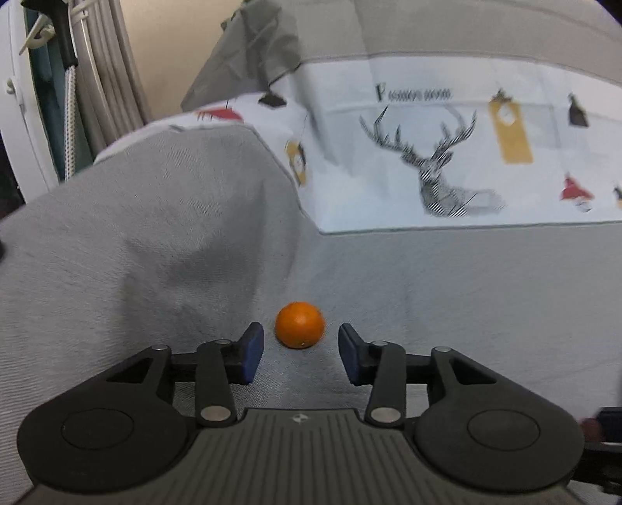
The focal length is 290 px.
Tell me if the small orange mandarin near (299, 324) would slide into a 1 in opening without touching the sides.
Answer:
no
